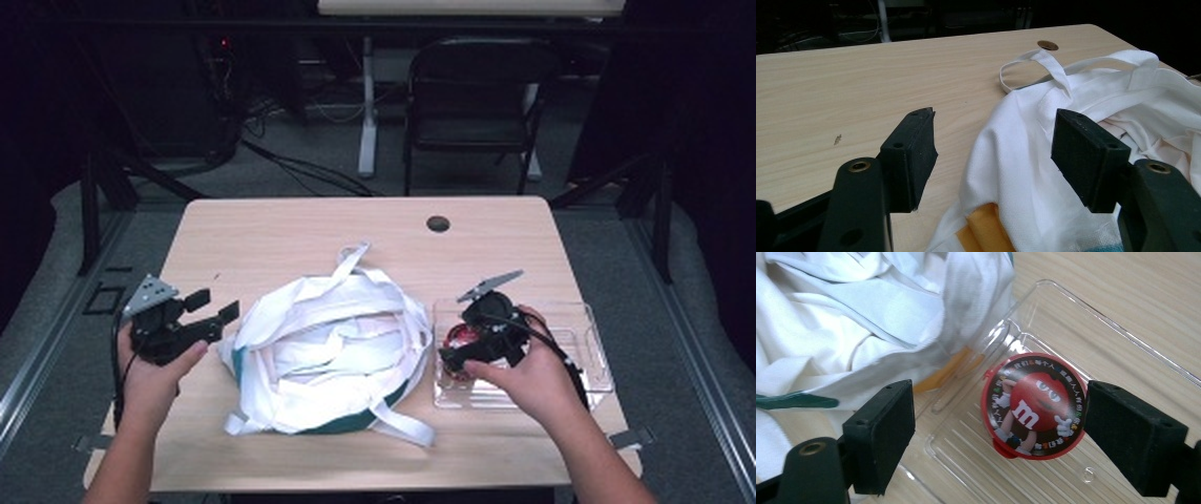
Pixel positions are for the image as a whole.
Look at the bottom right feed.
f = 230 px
Question: I need the actual distance from the round red tin at (1034, 404) to the surface at (1035, 491), not the on-screen one. Report lengths in cm.
Answer: 10.4

Question: Along the viewing direction, how far away is the round red tin at (1034, 404) (cm)?
Answer: 13.1

Question: How much more distant from the viewpoint is the surface at (1035, 491) than the surface at (1133, 441) (cm)?
Answer: 12.3

Question: Can you tell how far the surface at (1028, 290) is from the camera (cm)?
Answer: 24.6

Question: Which is farther out, the surface at (784, 277) or the surface at (1060, 471)?
Answer: surface at (784, 277)

Question: distance from the surface at (784, 277) to the surface at (1133, 441) (cm)?
Answer: 32.7

